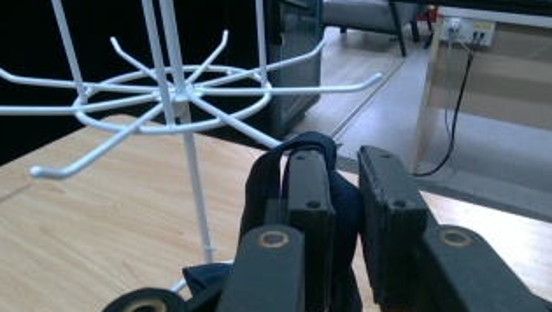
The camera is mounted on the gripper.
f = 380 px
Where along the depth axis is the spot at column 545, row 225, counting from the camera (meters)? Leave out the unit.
0.396

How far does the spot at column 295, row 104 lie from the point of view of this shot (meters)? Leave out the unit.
1.895

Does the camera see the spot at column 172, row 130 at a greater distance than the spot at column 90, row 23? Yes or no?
no

